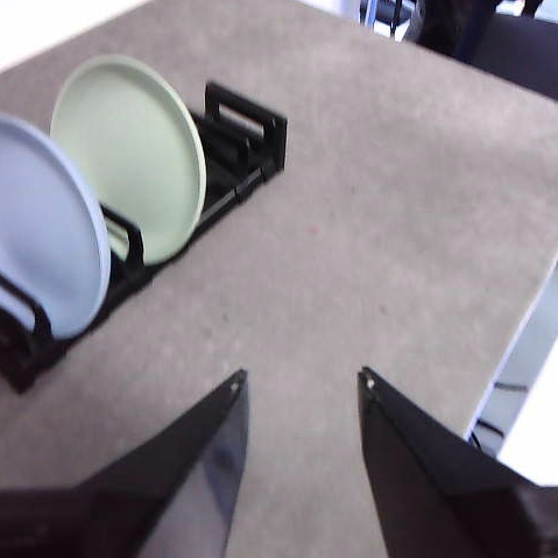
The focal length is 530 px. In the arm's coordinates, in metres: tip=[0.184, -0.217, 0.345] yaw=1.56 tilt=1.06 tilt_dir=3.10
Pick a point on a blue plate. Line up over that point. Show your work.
Blue plate: pixel (29, 223)
Where the gripper would land: below the image
Offset right in the image: about -0.232 m
Offset up in the image: about 0.283 m
Image right, in the arm's axes = (cos(yaw), sin(yaw)) = (cos(1.56), sin(1.56)) = (0.011, 1.000)
Image up, in the arm's axes = (-sin(yaw), cos(yaw)) = (-1.000, 0.011)
Move = offset right * image right + offset up * image up = -0.232 * (0.011, 1.000) + 0.283 * (-1.000, 0.011) = (-0.286, -0.229) m
Target = tip + move = (0.184, -0.217) + (-0.286, -0.229) = (-0.102, -0.446) m
Distance to move = sqrt((-0.286)^2 + (-0.229)^2) = 0.366 m
Lined up before the move (within 0.02 m)? 0.366 >= 0.02, so no
